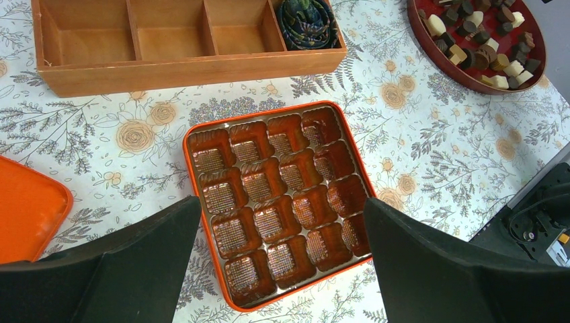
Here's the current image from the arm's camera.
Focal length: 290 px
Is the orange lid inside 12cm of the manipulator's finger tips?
No
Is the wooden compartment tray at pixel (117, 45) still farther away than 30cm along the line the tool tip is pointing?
No
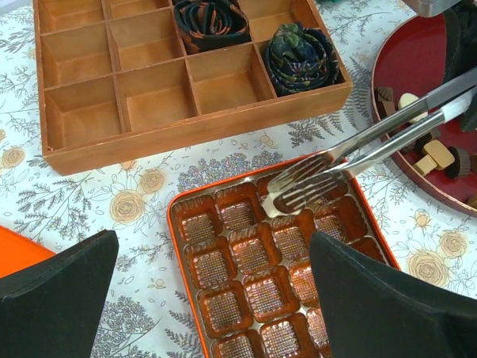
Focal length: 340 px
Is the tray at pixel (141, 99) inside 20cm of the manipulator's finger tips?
No
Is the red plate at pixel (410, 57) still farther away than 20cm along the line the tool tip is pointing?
Yes
